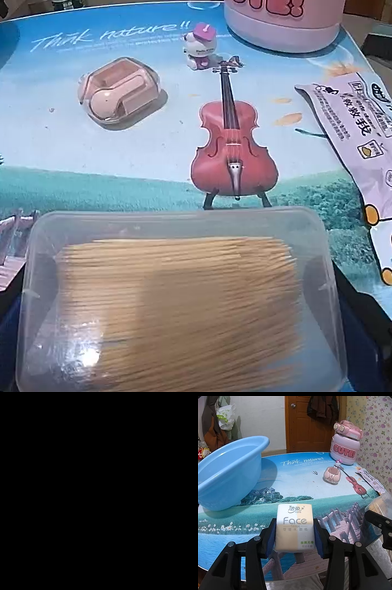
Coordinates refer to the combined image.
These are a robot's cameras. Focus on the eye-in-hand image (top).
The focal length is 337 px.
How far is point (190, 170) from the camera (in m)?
0.18
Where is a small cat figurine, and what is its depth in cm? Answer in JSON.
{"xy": [202, 47], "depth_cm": 22.3}
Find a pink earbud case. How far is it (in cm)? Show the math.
Position in the image: (119, 97)
Endpoints: (86, 111), (157, 74)
Size in the image = √((157 − 86)² + (111 − 74)²) = 80 px
True size ≈ 4.8 cm
Depth = focal length × true size / size in the image = 337 × 4.8 / 80 = 20.2 cm
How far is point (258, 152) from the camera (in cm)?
18.3
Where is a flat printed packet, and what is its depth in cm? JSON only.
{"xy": [388, 166], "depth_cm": 16.1}
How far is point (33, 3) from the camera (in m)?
1.57
